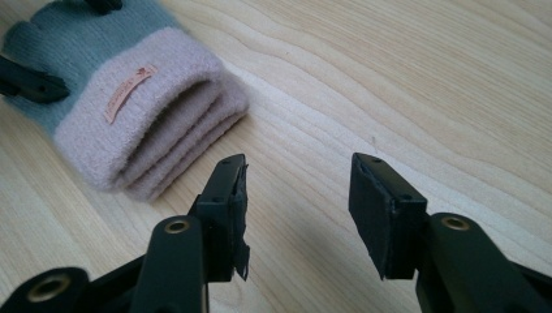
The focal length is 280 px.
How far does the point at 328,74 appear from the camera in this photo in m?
0.171

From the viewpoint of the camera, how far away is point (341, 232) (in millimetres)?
137

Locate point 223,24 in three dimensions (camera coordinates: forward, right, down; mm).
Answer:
(192, -35, -91)

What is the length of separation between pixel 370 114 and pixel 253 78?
0.073 metres

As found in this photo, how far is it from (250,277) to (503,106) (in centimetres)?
16.4

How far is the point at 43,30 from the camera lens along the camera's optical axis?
0.179 metres

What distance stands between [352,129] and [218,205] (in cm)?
10.6

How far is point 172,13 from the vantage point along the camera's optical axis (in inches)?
7.80

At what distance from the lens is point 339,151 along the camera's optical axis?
15.2cm

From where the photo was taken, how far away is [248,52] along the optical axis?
0.595 ft

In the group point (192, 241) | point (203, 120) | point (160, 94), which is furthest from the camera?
point (203, 120)

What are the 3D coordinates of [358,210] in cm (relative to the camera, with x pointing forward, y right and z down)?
(9.4, 2.8, 1.8)

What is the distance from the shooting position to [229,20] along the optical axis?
0.193 metres

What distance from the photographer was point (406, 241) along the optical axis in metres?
0.072

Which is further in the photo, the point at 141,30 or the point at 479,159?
the point at 141,30

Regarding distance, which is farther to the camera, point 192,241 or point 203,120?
point 203,120

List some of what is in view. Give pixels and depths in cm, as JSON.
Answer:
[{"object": "small tan label", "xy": [126, 88], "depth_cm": 12.4}, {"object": "thick pale pink cuff", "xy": [156, 110], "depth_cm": 11.9}]
